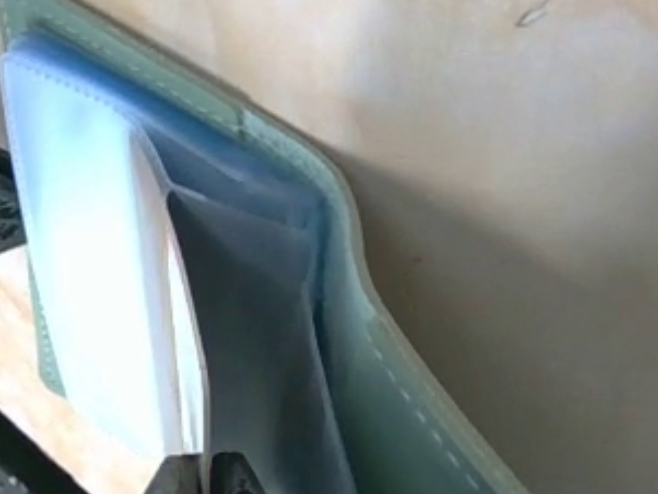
Prompt: Is the spot at column 438, row 1 more than 7 inches from where the picture was taken?
Response: Nope

Prompt: Which of these is closer to the viewer: the spot at column 84, row 239 or the spot at column 359, row 149? Use a full sentence.
Response: Of the spot at column 84, row 239 and the spot at column 359, row 149, the one in front from the camera's view is the spot at column 359, row 149.

Prompt: In this picture, how far from the camera is the spot at column 200, row 49? Use a full sentence.
Response: The distance from the camera to the spot at column 200, row 49 is 5.3 inches.

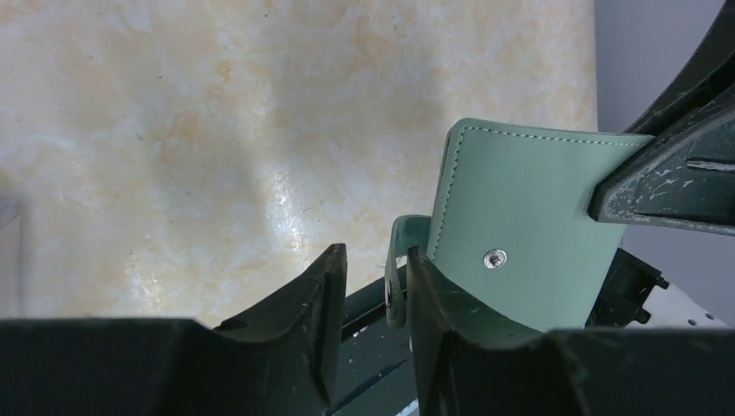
Prompt: Is the spot at column 692, row 277 more than 41 inches from where the picture was taken?
Response: Nope

Prompt: Which of these is closer to the viewer: the spot at column 176, row 136 or the spot at column 276, row 256? Use a full sentence.
Response: Of the spot at column 176, row 136 and the spot at column 276, row 256, the one in front from the camera's view is the spot at column 176, row 136.

Prompt: In this picture, how far from the camera is the spot at column 247, row 215? Use a full sentence.
Response: The distance from the camera to the spot at column 247, row 215 is 11.2 inches.

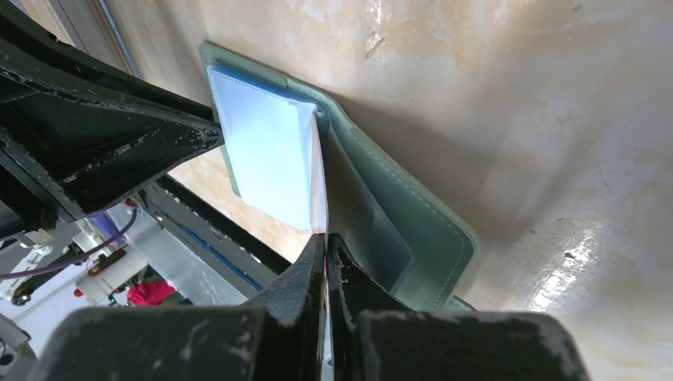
Prompt: Is the spot at column 36, row 134 more than 3.9 inches from where the picture was taken?
Response: Yep

Prompt: Which of these is closer to the viewer: the spot at column 282, row 234 or the spot at column 542, row 122? Use a full sentence.
Response: Of the spot at column 282, row 234 and the spot at column 542, row 122, the one in front from the camera's view is the spot at column 542, row 122.

Prompt: In this picture, how far from the camera is the spot at column 479, row 165? Use a full sentence.
Response: The distance from the camera to the spot at column 479, row 165 is 4.4 inches.

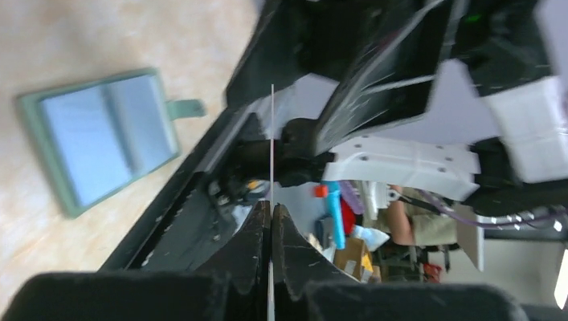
Prompt: Is the spot at column 188, row 62 more than 40 inches from where the picture was taken?
Response: Nope

Prompt: Which of these is closer to the viewer: the spot at column 438, row 171 or the spot at column 297, row 15? Use a full sentence.
Response: Of the spot at column 438, row 171 and the spot at column 297, row 15, the one in front from the camera's view is the spot at column 297, row 15.

Prompt: In this picture, how far from the camera is the spot at column 149, row 24? Use a full sentence.
Response: The distance from the camera to the spot at column 149, row 24 is 15.2 inches.

